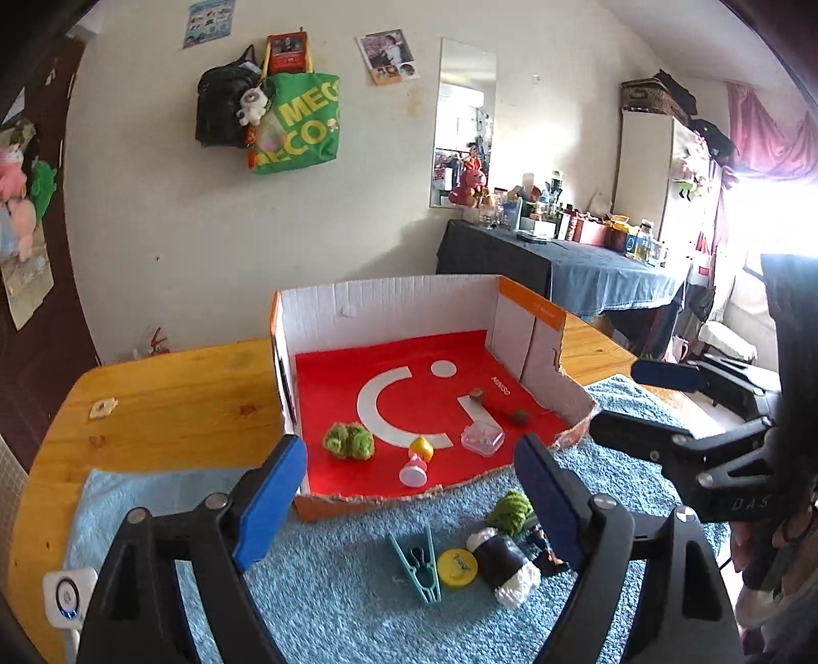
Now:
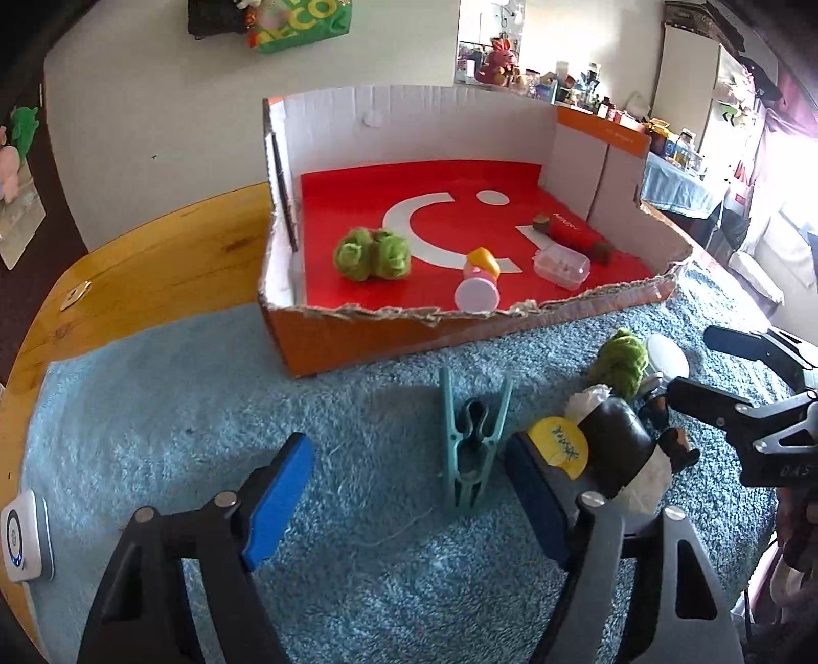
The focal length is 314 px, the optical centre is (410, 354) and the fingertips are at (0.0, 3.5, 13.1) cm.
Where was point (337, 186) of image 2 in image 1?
[323, 365]
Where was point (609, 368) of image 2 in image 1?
[499, 516]
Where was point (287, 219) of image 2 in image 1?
[289, 409]
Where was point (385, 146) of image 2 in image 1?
[359, 332]
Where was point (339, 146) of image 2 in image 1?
[324, 334]
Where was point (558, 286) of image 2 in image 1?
[478, 454]
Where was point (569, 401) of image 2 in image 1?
[468, 538]
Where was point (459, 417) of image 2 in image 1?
[408, 557]
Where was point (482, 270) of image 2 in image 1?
[418, 457]
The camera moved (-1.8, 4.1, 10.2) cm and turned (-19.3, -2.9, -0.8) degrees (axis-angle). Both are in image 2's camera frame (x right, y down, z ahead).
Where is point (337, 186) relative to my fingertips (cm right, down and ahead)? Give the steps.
Same point in image 1: (323, 365)
Lens distortion: too large to triangulate
Depth: about 24.9 cm
Right of the camera: about -6.6 cm
Down from the camera: about -15.3 cm
Offset = (right, down, depth) - fingertips = (-6.6, -15.3, 24.9) - (0.0, 3.5, 13.1) = (-6.6, -18.8, 11.8) cm
Is that point where the fingertips would close? no
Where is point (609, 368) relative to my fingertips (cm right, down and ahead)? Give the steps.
Same point in image 1: (499, 516)
Lens distortion: too large to triangulate
Depth: about 12.6 cm
Right of the camera: about 9.4 cm
Down from the camera: about 0.6 cm
Offset = (right, down, depth) - fingertips = (9.4, 0.6, 12.6) - (0.0, 3.5, 13.1) = (9.4, -2.9, -0.5) cm
Is that point where the fingertips would close? no
